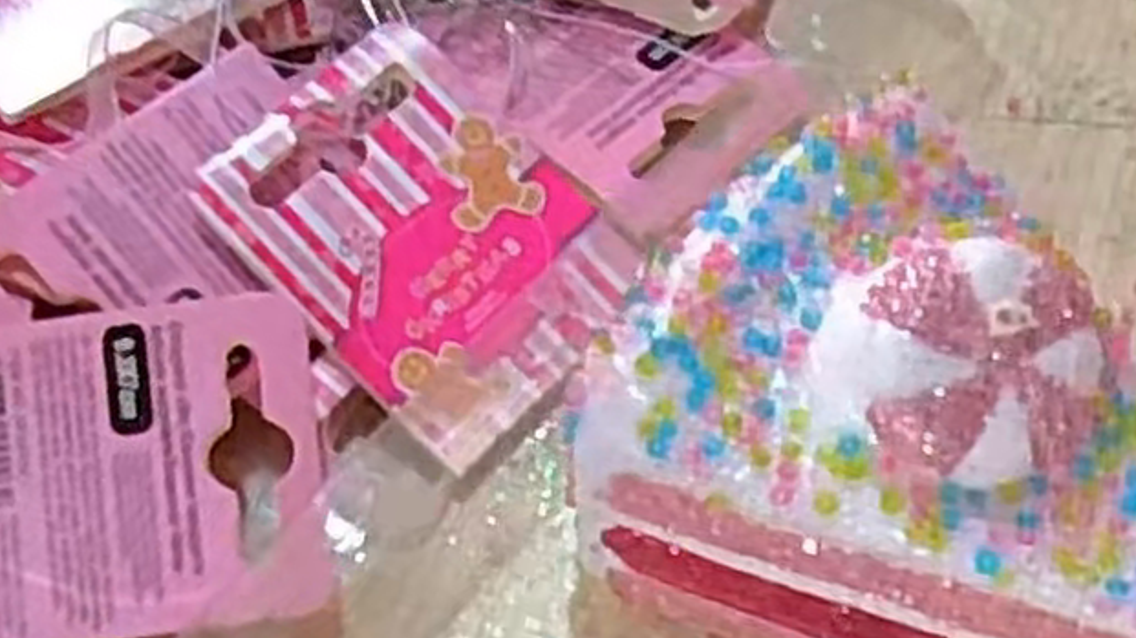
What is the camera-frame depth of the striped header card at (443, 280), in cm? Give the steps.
Edges: (273, 107), (560, 394)
Physical span across the line of sight ≈ 6.1 cm
Span in pixels = √((560 - 273)² + (394 - 107)²) = 406 px
Focal length ≈ 1400 px
Distance = focal length · physical span / span in pixels = 1400 · 6.1 / 406 = 21.0 cm
